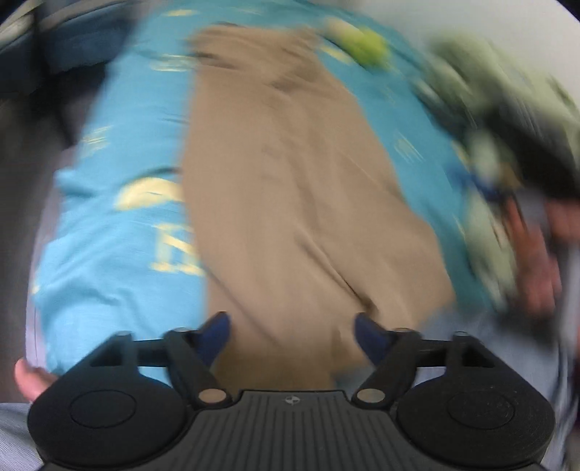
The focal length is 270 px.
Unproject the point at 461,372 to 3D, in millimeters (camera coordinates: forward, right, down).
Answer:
(61, 49, 35)

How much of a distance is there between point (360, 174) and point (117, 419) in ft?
1.040

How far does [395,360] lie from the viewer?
0.076m

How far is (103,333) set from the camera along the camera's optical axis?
179 mm

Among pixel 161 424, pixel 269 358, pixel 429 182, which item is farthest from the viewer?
pixel 429 182

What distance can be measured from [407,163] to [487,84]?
0.898 ft

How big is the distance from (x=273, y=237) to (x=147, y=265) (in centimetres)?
11.7

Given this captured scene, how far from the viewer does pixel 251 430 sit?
4.8 cm

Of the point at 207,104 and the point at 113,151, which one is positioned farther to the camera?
the point at 207,104

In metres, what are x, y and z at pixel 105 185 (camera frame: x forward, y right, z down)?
(0.233, -0.203, -0.072)

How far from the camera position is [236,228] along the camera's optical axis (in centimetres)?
24.4

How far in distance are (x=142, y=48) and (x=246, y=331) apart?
22.99 inches

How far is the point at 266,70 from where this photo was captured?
33.0 centimetres

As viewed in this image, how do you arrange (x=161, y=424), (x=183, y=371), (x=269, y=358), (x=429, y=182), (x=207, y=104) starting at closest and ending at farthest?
(x=161, y=424)
(x=183, y=371)
(x=269, y=358)
(x=207, y=104)
(x=429, y=182)

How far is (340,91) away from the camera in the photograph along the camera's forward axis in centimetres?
38.2

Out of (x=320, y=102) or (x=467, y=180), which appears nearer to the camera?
(x=320, y=102)

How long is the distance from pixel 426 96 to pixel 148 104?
0.599 metres

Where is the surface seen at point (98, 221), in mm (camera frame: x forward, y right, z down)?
(211, -189, -29)

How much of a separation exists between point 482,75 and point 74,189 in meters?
0.690

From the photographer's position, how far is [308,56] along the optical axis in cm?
38.6

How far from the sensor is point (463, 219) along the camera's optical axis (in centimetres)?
37.9

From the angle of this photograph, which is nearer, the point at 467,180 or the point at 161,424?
the point at 161,424

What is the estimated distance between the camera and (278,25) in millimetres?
526
